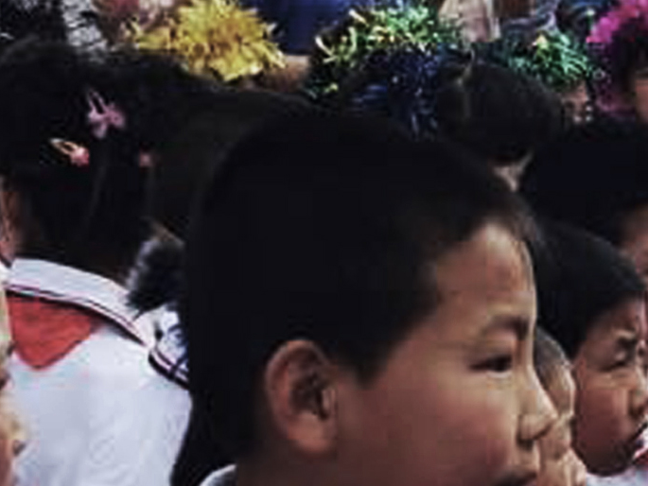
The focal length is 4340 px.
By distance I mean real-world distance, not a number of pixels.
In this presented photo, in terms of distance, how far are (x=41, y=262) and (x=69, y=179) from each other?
0.22m

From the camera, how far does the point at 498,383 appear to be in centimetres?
330

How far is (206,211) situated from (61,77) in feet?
7.70

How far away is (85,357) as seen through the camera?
513cm

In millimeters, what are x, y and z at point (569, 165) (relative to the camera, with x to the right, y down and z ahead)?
(326, -104, 5842)

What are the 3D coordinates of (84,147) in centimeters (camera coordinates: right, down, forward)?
(-30, -12, 559)

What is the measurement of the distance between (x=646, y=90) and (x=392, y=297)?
5169mm

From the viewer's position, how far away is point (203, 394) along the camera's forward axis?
10.9 feet

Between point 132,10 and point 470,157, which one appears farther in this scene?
point 132,10

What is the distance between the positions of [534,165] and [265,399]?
2.65 m

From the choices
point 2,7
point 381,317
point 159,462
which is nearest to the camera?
point 381,317

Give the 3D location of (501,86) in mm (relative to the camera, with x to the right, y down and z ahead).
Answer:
(252, -224, 6226)

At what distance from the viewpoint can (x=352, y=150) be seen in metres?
3.30

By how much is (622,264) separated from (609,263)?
0.12 ft

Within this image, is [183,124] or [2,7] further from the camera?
[2,7]

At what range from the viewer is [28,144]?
18.4ft

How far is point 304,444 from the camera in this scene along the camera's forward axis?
3.26m

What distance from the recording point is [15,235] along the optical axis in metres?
5.64

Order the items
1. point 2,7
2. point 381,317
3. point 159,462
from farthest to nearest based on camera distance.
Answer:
point 2,7 > point 159,462 > point 381,317

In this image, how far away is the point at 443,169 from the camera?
3.32 m

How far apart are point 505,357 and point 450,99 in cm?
294

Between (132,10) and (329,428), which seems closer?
(329,428)

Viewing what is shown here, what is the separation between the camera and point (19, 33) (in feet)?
25.2
